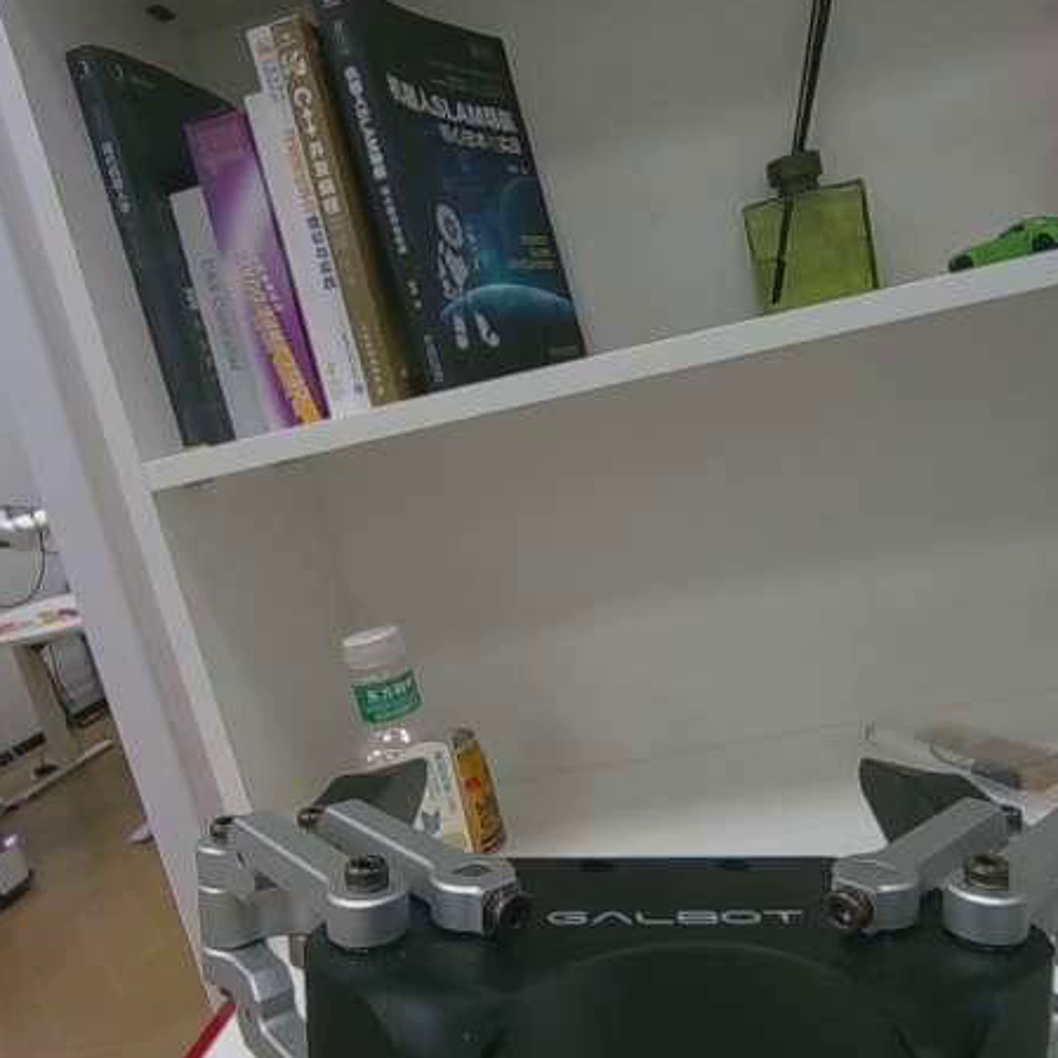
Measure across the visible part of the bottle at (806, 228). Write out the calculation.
Real size ~ 8.7 cm
Edges: (747, 238), (868, 218)
Size in the image = sqrt((868 - 747)**2 + (238 - 218)**2) = 123 px
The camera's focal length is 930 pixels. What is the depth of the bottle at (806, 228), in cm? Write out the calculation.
Depth = focal length * real size / size in the image = 930 * 8.7 / 123 = 65.8 cm
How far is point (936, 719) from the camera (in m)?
0.741
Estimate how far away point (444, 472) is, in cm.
77.7
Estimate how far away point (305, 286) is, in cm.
58.2
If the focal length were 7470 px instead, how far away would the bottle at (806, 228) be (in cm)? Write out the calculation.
Depth = focal length * real size / size in the image = 7470 * 8.7 / 123 = 528.4 cm
